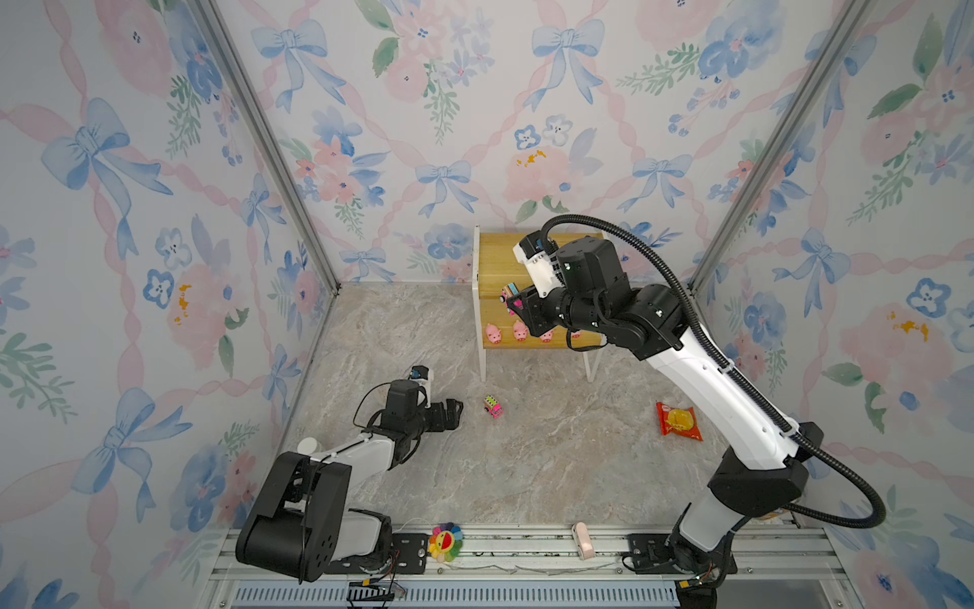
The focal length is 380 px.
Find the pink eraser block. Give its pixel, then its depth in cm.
(588, 549), 74.4 cm
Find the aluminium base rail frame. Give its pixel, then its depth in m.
(432, 568), 0.743 m
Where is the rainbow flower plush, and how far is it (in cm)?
(446, 540), 76.6 cm
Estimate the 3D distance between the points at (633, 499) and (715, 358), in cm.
52.5
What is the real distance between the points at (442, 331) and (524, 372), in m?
0.272
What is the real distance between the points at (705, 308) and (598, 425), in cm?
59.3
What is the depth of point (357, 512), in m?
0.669
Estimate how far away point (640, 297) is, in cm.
45.2
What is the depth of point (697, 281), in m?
1.216
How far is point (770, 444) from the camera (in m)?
0.414
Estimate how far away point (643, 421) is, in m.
0.937
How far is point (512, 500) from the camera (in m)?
0.825
